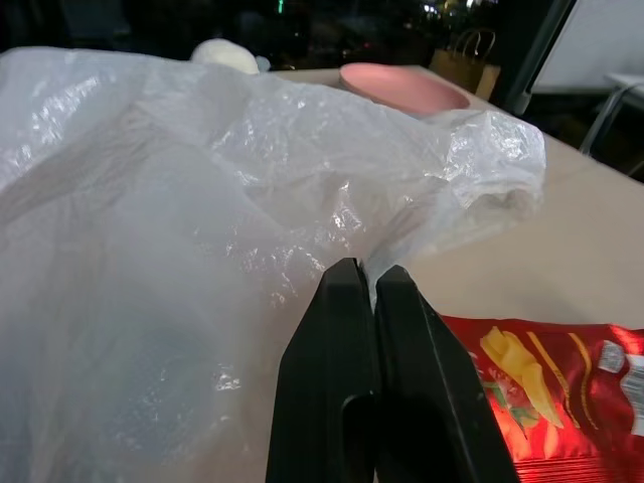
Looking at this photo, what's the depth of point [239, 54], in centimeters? 48.2
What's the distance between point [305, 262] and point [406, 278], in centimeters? 3.8
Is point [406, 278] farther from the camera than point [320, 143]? No
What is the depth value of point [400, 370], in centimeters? 6.0
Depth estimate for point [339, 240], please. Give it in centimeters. 11.5
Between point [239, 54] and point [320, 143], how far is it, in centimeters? 41.5
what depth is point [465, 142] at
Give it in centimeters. 11.9
